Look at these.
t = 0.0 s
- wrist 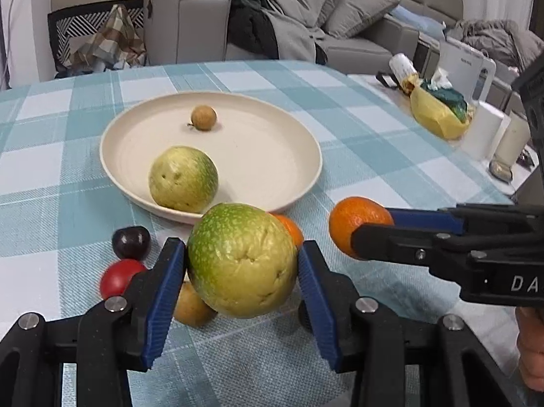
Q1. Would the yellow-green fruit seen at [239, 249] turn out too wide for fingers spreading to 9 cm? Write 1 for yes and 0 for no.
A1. 0

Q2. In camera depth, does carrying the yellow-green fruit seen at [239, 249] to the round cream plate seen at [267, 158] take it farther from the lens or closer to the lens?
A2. farther

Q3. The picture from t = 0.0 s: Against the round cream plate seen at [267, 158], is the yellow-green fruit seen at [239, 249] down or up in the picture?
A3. down

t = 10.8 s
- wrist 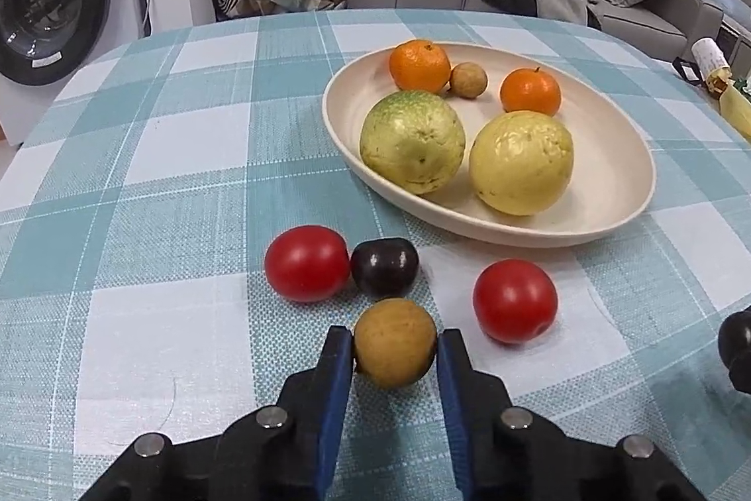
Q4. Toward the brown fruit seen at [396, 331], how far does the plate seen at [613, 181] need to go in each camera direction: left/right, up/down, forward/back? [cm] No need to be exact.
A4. left 13 cm; down 6 cm; back 10 cm

